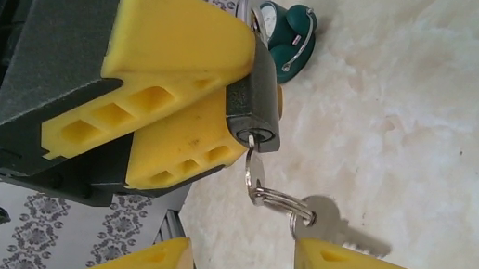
### Which side of the metal key seen at [329, 227] would you tap to send it toward the middle of the picture, right or left? Answer in JSON.
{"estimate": "right"}

### If you crop this photo from the bottom edge upward, is the metal key seen at [329, 227] the last of the two to be cut away, compared with the teal alarm clock seen at [290, 28]? Answer in JSON.
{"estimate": "no"}

### Which half of the picture (left or right) would you mask so that the metal key seen at [329, 227] disappears? Answer in JSON.
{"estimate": "right"}

